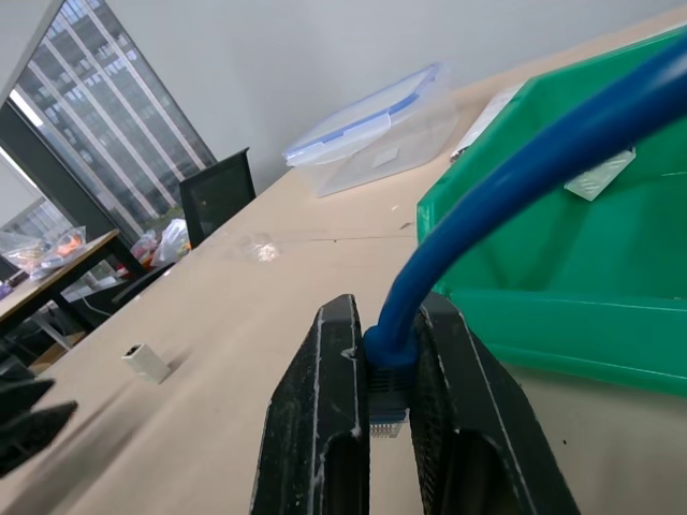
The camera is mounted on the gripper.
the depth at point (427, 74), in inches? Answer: Roughly 16.6 inches from the viewpoint.
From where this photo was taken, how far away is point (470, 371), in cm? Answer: 6.4 centimetres or so.
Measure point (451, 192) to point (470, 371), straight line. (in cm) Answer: My estimate is 13.9 centimetres.
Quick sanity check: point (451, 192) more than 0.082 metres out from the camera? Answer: yes
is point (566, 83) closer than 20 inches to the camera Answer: yes
